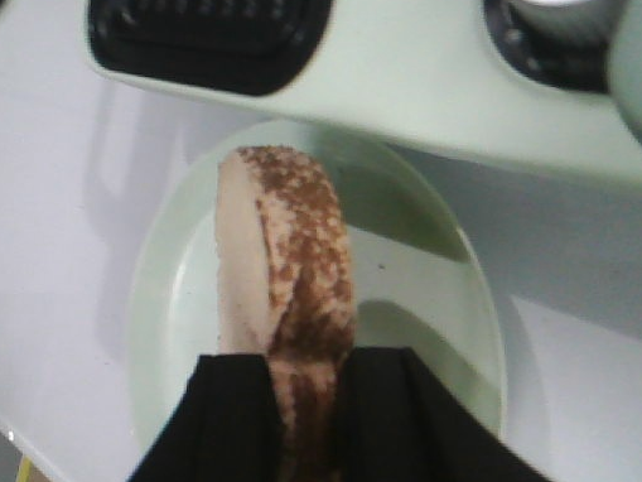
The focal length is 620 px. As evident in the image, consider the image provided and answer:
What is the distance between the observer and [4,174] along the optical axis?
1.418 ft

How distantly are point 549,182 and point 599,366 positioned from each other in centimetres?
5.7

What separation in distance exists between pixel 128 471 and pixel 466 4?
0.906ft

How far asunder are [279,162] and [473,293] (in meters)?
0.090

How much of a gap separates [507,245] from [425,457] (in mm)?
124

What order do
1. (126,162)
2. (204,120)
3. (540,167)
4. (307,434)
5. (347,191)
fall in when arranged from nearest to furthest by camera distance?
1. (307,434)
2. (540,167)
3. (347,191)
4. (204,120)
5. (126,162)

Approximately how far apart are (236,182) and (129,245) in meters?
0.213

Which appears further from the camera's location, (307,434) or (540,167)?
(540,167)

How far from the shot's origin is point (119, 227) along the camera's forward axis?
0.341 m

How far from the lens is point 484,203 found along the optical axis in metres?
0.210

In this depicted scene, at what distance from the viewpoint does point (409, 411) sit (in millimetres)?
102

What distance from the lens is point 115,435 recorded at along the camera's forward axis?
0.328 meters

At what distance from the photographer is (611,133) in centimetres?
13.1

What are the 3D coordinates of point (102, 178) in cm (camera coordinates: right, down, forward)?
(-12.6, -3.6, 35.4)

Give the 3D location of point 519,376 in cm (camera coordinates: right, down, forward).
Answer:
(6.2, 4.3, 20.1)

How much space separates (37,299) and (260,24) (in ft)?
0.899

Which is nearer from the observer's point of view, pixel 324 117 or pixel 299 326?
pixel 299 326

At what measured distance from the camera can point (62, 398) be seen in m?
0.362

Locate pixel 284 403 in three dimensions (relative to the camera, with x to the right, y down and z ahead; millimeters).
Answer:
(-6, 28, 108)

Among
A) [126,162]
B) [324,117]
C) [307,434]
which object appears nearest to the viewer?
[307,434]

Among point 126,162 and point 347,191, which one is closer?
point 347,191

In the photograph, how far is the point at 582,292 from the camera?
190 millimetres

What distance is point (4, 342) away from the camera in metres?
0.409
